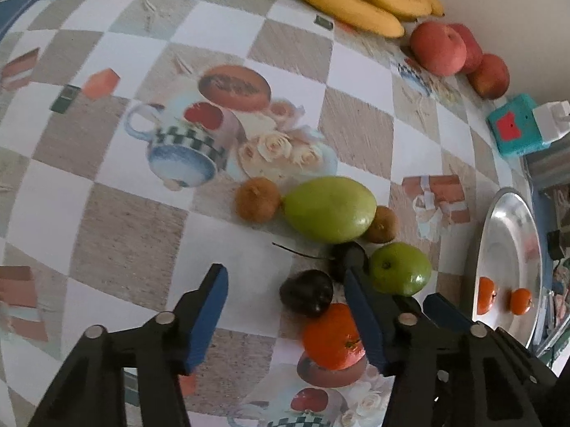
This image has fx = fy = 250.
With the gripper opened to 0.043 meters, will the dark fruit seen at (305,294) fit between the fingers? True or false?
true
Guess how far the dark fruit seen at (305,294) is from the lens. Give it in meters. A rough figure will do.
Its depth is about 0.12 meters.
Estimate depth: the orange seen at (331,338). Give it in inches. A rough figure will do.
The camera is 5 inches from the orange seen at (331,338).
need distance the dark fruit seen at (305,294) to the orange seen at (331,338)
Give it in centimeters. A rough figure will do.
About 3 centimeters, straight-line.
